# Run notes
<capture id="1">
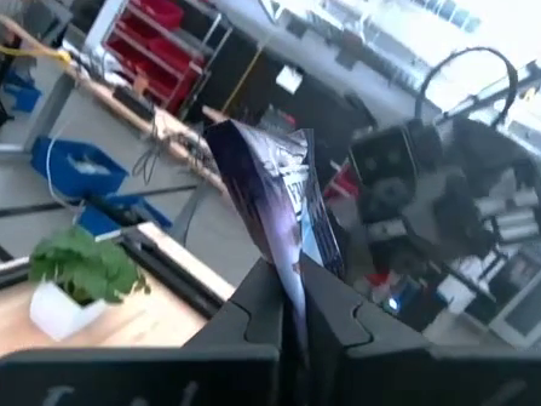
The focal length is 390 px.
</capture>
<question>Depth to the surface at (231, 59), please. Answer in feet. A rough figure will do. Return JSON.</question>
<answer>{"value_ft": 16}</answer>
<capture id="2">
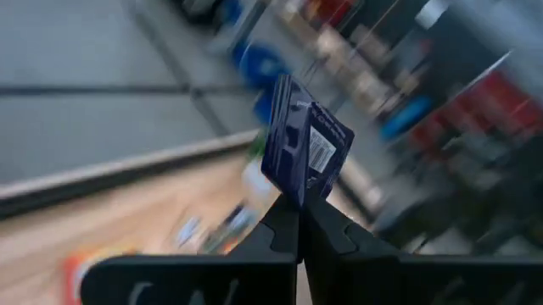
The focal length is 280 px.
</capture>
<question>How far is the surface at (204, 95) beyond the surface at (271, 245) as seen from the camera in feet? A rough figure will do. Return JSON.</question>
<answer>{"value_ft": 7}</answer>
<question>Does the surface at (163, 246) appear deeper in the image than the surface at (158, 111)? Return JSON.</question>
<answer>{"value": false}</answer>
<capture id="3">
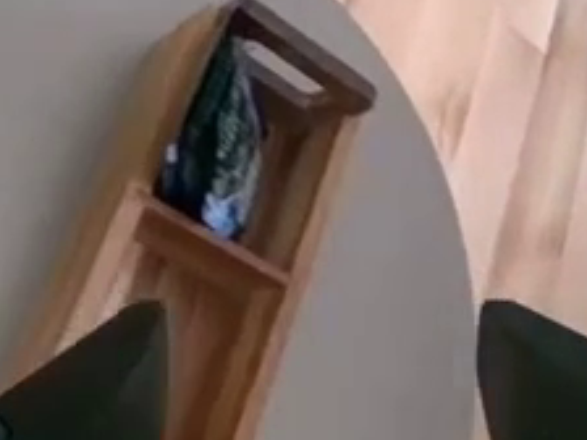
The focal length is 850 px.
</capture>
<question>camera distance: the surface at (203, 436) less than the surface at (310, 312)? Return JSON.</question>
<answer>{"value": true}</answer>
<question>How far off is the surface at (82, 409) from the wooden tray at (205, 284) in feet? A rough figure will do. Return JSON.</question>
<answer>{"value_ft": 1}</answer>
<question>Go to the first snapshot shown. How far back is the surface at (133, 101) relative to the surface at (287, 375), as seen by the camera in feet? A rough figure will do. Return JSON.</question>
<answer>{"value_ft": 7}</answer>
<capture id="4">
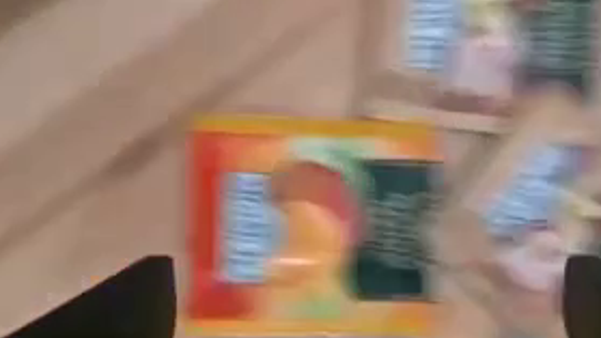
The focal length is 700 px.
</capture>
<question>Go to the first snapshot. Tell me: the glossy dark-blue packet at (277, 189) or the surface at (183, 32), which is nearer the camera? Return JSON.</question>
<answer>{"value": "glossy dark-blue packet at (277, 189)"}</answer>
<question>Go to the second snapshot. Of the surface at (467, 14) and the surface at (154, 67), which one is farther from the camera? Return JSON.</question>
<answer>{"value": "surface at (467, 14)"}</answer>
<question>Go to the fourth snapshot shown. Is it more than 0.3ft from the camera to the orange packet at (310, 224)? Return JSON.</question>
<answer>{"value": true}</answer>
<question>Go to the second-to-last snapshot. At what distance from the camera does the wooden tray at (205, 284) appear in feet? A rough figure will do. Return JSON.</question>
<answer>{"value_ft": 1}</answer>
